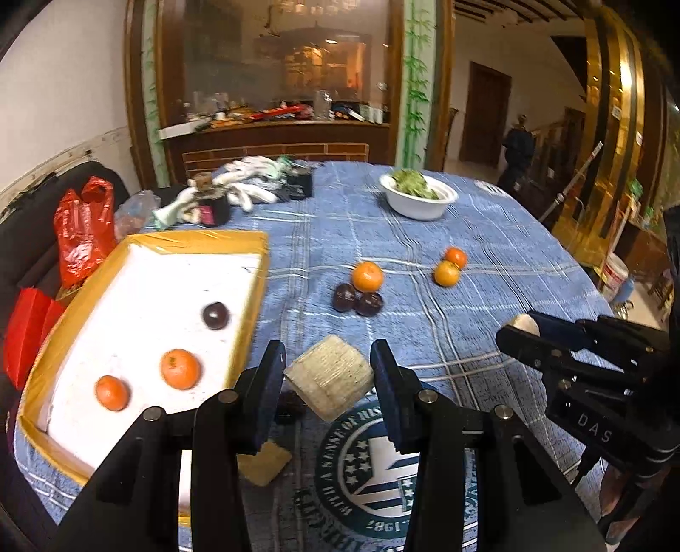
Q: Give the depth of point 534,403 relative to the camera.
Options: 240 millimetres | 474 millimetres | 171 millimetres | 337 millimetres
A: 171 millimetres
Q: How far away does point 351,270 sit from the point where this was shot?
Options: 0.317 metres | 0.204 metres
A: 0.317 metres
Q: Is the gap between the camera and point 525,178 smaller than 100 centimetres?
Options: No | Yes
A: No
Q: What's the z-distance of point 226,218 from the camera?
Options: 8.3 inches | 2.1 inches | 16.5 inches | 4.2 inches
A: 16.5 inches
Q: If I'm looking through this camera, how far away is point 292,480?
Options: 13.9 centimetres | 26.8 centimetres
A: 13.9 centimetres
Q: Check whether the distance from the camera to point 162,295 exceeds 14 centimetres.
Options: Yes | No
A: Yes
